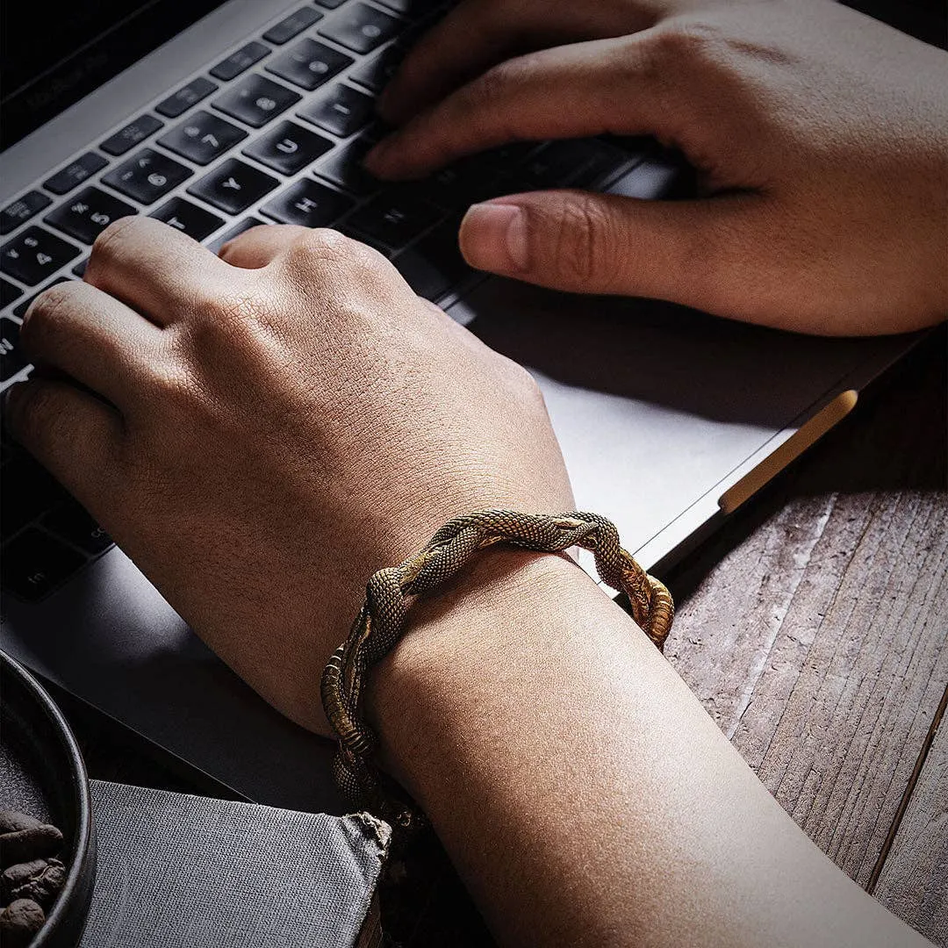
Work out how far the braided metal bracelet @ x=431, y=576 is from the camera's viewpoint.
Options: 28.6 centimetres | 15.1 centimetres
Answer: 28.6 centimetres
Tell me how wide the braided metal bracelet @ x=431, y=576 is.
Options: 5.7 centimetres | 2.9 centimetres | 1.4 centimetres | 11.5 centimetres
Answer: 5.7 centimetres
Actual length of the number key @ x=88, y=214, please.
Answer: 1.8 centimetres
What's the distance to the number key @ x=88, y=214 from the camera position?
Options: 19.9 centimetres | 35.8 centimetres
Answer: 35.8 centimetres
